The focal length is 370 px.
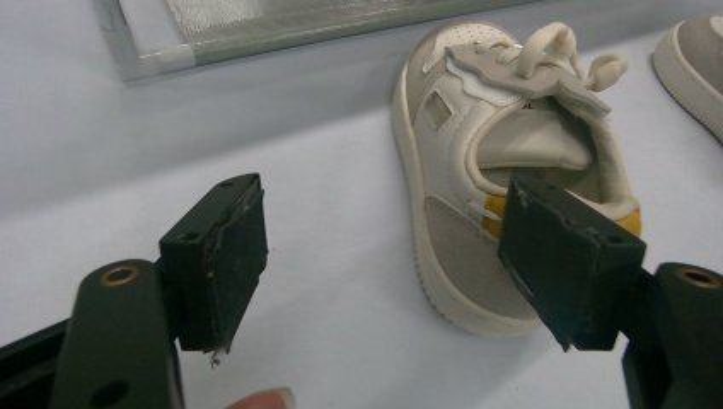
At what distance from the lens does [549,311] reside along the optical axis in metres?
0.082

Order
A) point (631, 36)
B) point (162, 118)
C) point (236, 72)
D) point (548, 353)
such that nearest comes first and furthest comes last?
point (548, 353), point (162, 118), point (236, 72), point (631, 36)

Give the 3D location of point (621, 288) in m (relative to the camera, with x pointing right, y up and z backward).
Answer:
(0.050, -0.016, -0.070)

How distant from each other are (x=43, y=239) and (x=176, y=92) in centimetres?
8.6

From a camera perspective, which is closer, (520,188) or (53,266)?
(520,188)

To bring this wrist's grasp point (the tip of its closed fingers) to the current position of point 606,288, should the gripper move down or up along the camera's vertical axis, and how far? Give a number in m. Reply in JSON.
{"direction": "down", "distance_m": 0.021}

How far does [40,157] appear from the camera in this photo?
5.96 inches

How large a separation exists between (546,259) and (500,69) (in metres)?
0.083

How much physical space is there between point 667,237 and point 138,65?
28.0 cm

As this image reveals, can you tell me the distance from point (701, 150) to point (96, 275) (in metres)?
0.317

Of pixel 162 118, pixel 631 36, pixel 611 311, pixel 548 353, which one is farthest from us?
pixel 631 36

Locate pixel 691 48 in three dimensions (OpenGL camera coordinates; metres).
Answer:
(0.220, 0.104, -0.245)

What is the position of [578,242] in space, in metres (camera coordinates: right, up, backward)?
(0.043, -0.007, -0.072)

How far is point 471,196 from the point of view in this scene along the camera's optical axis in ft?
0.328

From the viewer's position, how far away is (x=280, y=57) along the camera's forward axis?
206 mm

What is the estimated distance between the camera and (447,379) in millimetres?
136

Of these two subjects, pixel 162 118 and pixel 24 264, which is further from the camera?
pixel 162 118

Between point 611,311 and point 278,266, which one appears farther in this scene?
point 278,266

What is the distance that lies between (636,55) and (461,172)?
0.859 ft

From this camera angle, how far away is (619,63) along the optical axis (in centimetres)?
12.1

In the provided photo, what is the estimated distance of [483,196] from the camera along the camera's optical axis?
95 mm

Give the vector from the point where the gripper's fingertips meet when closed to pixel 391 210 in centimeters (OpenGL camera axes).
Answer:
(0.9, -0.7, -6.1)

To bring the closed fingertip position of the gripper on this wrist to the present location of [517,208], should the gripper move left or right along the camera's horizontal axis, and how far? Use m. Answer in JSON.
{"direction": "right", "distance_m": 0.033}

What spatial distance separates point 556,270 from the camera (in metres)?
0.079

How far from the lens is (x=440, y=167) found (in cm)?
13.2

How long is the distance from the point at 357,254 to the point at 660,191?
0.182 m

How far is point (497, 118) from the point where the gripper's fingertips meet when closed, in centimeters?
4.9
